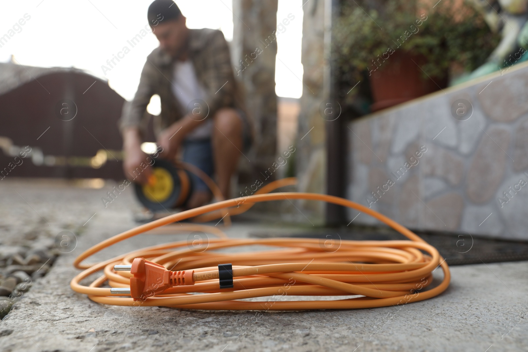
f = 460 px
Any idea how far the terracotta flower pot @ (401,80) is from the yellow cable reel drum @ (165,187)? Tell me briefly. Just about 3.4 ft.
Pixel (140,166) to the plaid shirt @ (206,75), how far? Tell me briefly. They're about 1.7 ft apart.
I'm wondering how far pixel (466,210) is from pixel (435,147). Tell me briefly. Just about 0.8 ft.
hey which is further back, the yellow cable reel drum or the terracotta flower pot
Tell me briefly. The more distant is the yellow cable reel drum.
Determine whether pixel (466,210) is positioned farther from the camera than the plaid shirt. nope
How far from the camera would you say pixel (435,147) is? Tell me briefly. It's about 5.0 ft away.
Which one is deeper in the image, pixel (501,231) or pixel (140,166)? Tell me briefly. The more distant is pixel (140,166).
